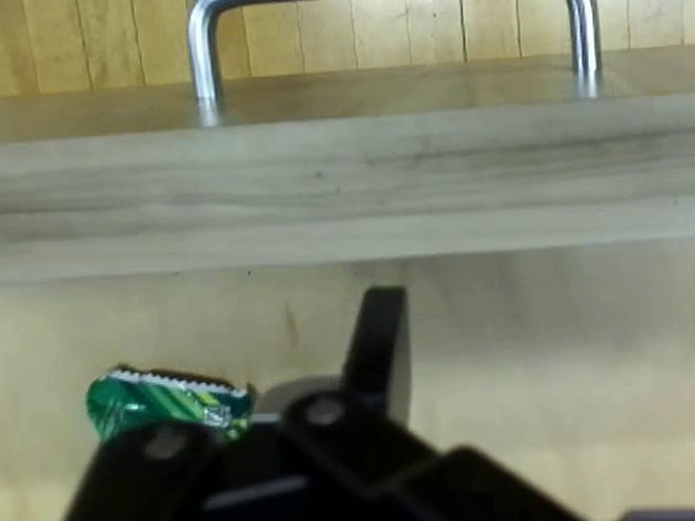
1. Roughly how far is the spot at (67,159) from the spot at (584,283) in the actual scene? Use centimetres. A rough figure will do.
Close to 16 centimetres.
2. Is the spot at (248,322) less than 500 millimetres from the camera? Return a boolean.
true
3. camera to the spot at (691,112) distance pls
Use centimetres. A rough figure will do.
The camera is 16 centimetres from the spot at (691,112).
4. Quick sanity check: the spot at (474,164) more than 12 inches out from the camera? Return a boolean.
false
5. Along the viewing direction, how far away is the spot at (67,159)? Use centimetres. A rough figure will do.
Roughly 18 centimetres from the viewpoint.
